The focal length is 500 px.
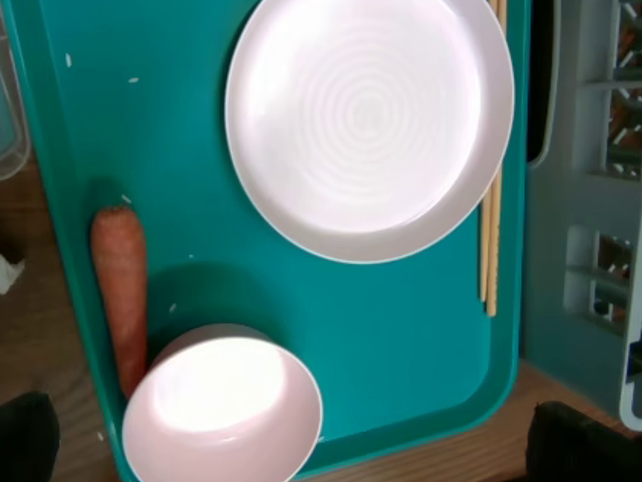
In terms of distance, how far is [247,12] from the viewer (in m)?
0.280

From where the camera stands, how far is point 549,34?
0.311 metres

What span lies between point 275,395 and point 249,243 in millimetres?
106

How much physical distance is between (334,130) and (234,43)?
0.259ft

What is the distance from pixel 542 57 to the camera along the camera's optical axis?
12.63 inches

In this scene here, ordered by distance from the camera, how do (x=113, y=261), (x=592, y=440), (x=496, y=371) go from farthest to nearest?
(x=496, y=371), (x=113, y=261), (x=592, y=440)

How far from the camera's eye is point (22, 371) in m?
0.299

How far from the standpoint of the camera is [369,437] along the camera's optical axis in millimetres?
384

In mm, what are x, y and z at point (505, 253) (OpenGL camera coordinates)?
(135, -9, -371)

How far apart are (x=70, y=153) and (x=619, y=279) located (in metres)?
0.328

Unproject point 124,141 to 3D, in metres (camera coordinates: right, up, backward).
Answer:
(-0.113, 0.057, -0.278)

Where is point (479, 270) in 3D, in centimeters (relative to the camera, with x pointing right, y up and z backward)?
(11.7, -2.2, -37.6)

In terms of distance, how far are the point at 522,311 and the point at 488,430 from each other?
0.376 ft

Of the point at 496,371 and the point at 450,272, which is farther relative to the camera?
the point at 496,371

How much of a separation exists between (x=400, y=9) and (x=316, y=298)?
0.624 ft

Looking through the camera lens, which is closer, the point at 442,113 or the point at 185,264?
the point at 185,264

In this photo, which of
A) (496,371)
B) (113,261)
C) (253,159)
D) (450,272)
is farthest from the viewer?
(496,371)

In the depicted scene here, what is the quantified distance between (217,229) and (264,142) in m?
0.061

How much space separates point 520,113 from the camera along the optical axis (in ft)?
1.115

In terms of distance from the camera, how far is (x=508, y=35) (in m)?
0.326

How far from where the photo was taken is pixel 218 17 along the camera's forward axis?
0.903ft

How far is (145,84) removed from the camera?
273mm
